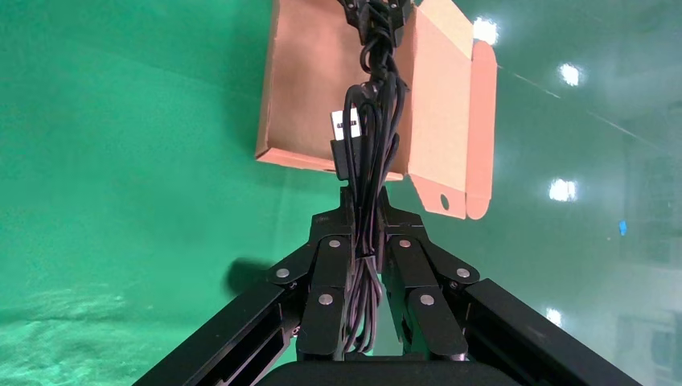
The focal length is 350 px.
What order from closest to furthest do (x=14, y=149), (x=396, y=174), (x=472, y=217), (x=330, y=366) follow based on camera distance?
(x=330, y=366), (x=14, y=149), (x=396, y=174), (x=472, y=217)

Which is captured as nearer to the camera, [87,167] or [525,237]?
[87,167]

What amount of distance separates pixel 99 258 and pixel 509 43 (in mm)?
686

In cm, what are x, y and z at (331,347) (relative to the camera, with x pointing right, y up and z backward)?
(-0.2, -3.2, -7.4)

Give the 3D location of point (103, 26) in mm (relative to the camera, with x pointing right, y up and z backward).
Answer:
(-231, 165, -335)

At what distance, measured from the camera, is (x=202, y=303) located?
36.5 centimetres

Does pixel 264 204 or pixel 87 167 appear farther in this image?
pixel 264 204

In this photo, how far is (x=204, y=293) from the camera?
1.203ft

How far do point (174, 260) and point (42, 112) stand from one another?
17.6cm

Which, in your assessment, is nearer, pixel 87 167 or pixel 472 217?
pixel 87 167

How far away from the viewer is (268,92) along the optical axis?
37.8 centimetres

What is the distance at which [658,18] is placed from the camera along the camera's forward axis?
2.977 ft

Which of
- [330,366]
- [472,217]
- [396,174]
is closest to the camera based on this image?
[330,366]

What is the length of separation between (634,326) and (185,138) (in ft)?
3.209

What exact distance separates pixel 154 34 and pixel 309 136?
0.624 feet

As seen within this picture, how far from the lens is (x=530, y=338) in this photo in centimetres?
7.8

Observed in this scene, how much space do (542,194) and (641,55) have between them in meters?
0.544

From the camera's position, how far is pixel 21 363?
29.7cm

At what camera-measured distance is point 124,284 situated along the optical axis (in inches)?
13.16

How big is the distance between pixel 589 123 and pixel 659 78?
373 mm

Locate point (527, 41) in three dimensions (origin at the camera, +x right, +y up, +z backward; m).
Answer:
(0.342, 0.288, -0.644)

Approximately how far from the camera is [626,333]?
76.0cm

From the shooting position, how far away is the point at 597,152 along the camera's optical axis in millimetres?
738
